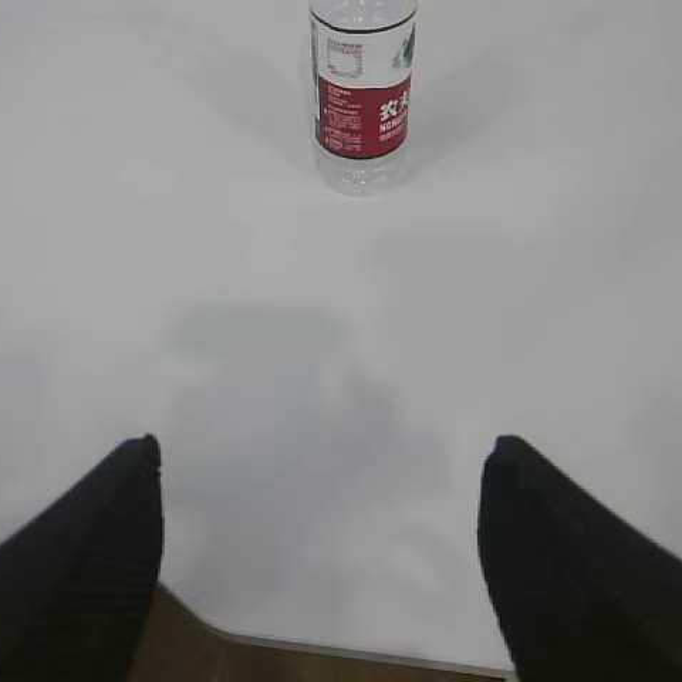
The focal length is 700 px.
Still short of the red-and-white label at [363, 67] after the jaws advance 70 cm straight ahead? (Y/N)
N
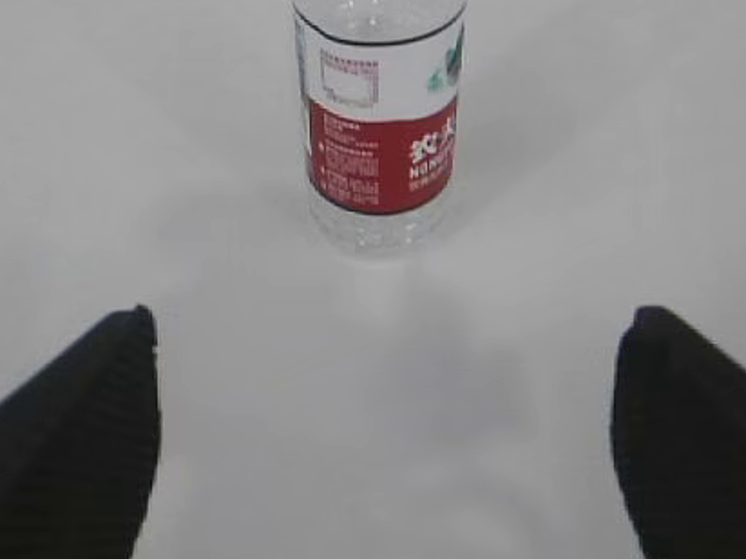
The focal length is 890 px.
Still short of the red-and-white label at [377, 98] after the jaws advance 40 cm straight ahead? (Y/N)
N
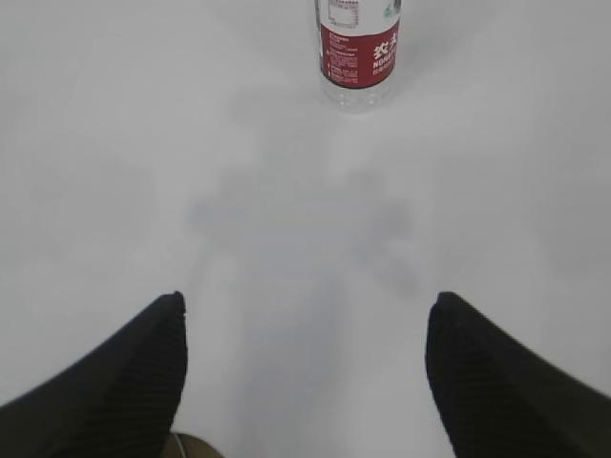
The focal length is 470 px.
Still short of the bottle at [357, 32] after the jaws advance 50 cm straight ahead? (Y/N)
N
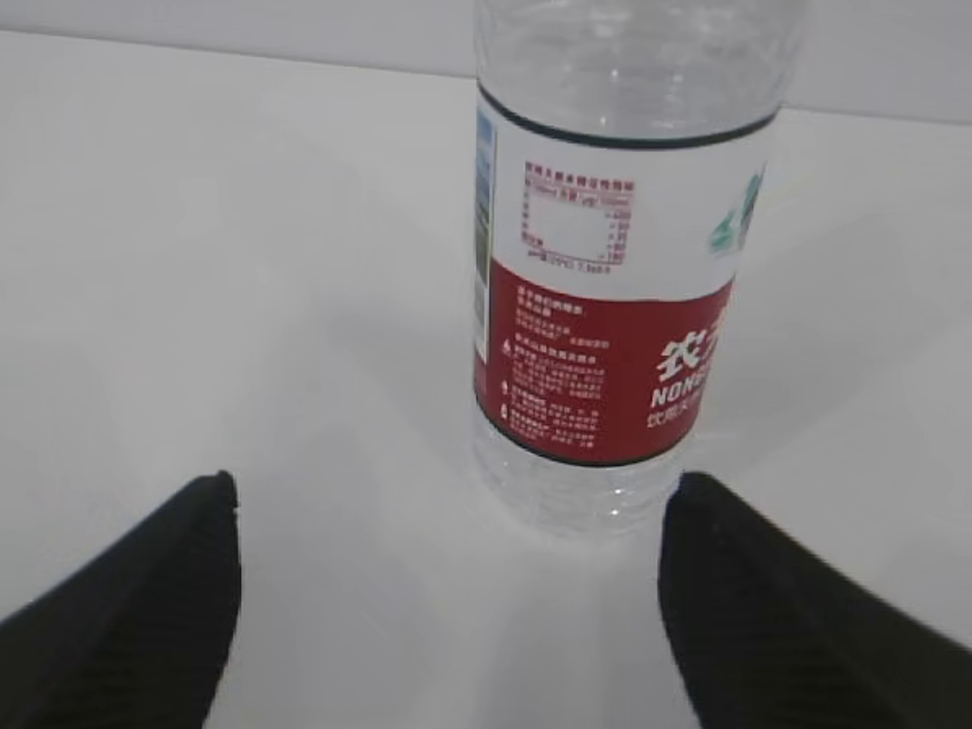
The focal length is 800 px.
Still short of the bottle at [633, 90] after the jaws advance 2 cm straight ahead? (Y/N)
Y
